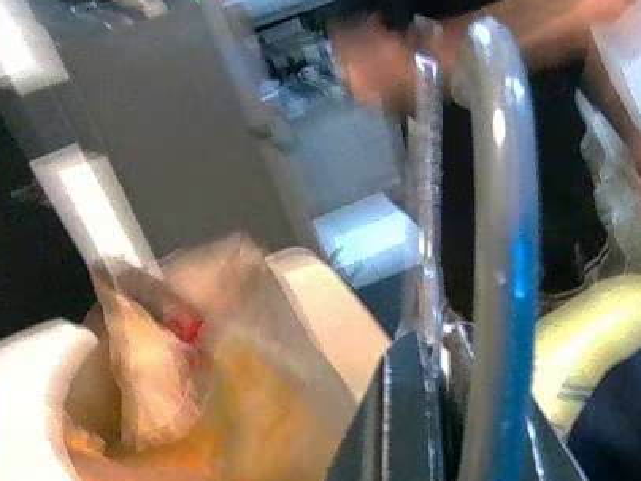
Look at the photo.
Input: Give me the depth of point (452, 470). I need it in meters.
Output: 0.078 m
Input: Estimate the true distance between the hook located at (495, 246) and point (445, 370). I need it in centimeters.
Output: 3.6 cm
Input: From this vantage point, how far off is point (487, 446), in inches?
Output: 2.3 in
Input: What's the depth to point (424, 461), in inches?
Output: 2.8 in
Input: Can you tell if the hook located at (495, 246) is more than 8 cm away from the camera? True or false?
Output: false
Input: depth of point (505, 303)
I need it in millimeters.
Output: 57 mm
